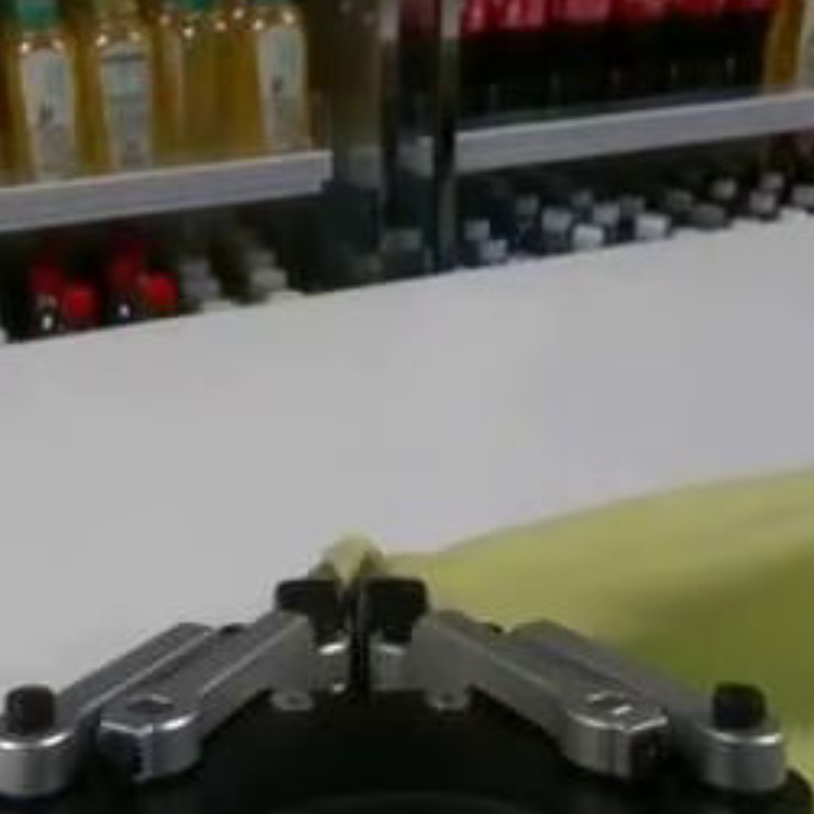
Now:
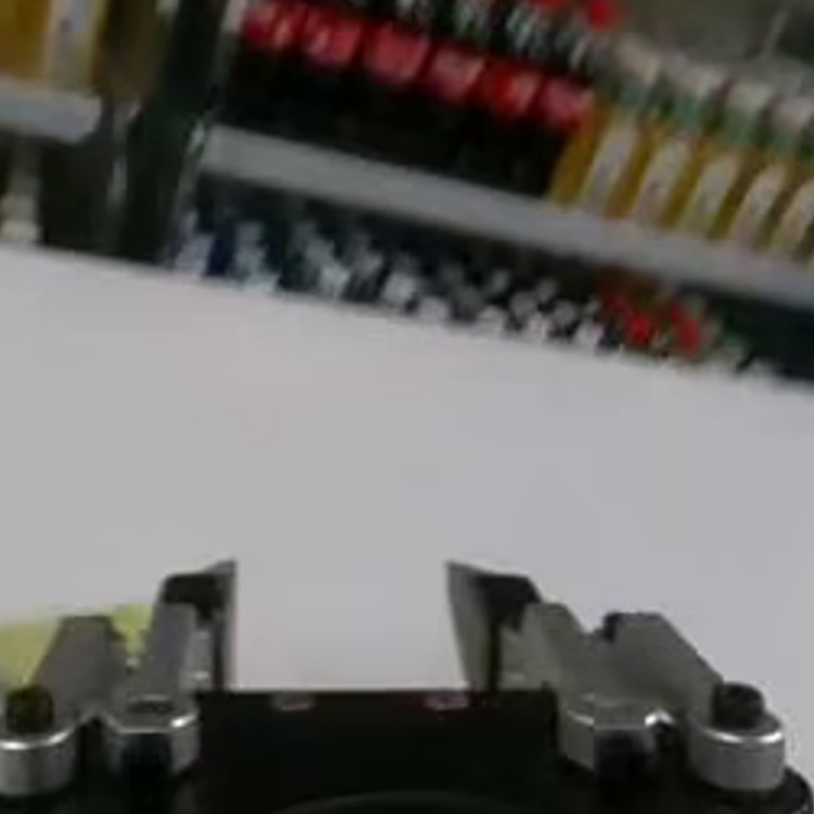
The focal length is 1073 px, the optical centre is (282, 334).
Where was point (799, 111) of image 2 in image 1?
out of view
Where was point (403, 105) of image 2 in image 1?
[606, 45]
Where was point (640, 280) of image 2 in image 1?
out of view
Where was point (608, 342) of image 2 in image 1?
out of view
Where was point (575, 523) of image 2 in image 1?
out of view
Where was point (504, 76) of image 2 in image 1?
out of view
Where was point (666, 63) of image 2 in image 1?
out of view
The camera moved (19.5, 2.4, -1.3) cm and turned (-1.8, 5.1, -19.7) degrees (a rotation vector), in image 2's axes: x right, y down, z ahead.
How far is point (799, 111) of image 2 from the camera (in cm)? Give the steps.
Same point in image 1: out of view, so can't triangulate
Depth by eye ≈ 126.8 cm
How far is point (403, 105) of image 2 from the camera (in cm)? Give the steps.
Same point in image 1: (606, 45)
Lens distortion: small
Without the rotation = (606, 45) rotated by (1.8, -5.1, 19.7) degrees = (590, 125)
Parallax in x = 590 - 403 = 187 px
Pixels from centre = 590 - 282 = 308 px
Depth = (focal length · move right - pixels from centre · move ahead) / parallax = (1073 · 19.5 - 308 · (-1.3)) / 187 = (20923.5 - (-400.4)) / 187 = 21323.9 / 187 = 114.0 cm
